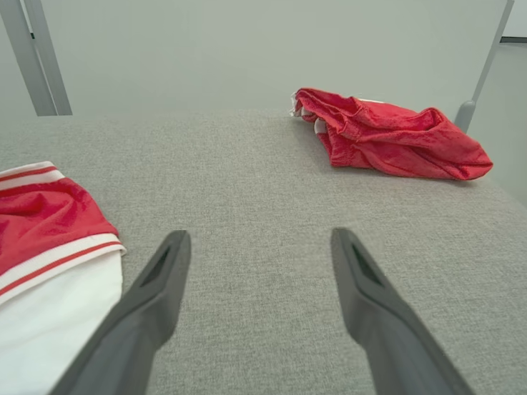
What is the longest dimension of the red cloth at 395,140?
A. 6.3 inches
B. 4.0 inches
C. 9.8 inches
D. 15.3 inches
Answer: A
